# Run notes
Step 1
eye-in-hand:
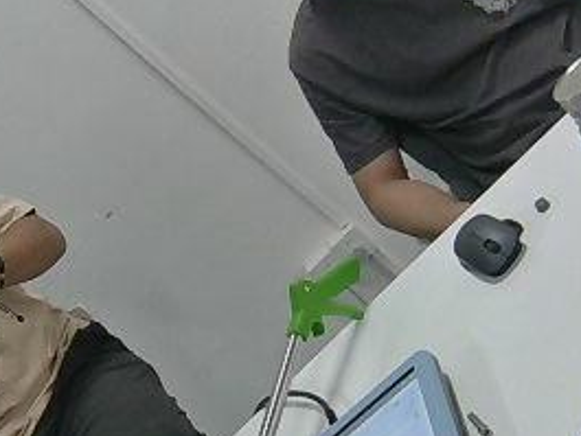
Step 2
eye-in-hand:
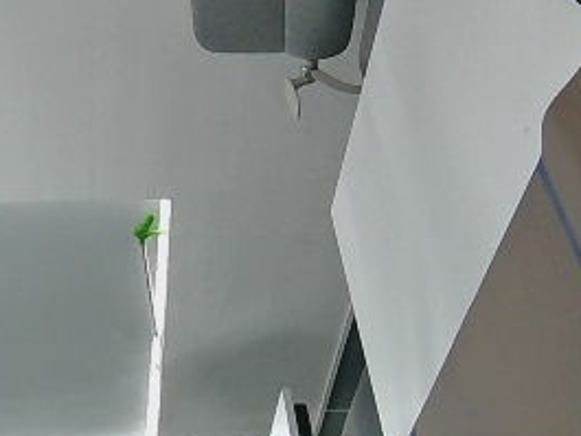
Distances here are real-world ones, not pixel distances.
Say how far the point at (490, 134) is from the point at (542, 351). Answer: 0.40m
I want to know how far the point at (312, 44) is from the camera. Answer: 2.72m
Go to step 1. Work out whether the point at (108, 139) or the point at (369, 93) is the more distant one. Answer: the point at (108, 139)
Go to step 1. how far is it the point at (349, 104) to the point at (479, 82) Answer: 0.20m
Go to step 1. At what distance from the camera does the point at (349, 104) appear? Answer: 1.65m
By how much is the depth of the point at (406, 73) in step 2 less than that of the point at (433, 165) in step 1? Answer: 0.26m
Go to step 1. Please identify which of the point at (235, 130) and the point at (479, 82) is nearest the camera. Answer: the point at (479, 82)
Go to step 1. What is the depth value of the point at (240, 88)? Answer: 2.44m
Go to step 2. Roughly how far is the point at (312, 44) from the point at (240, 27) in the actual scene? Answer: 0.19m
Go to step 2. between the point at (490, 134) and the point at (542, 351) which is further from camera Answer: the point at (490, 134)
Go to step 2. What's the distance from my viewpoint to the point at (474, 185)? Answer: 1.21m
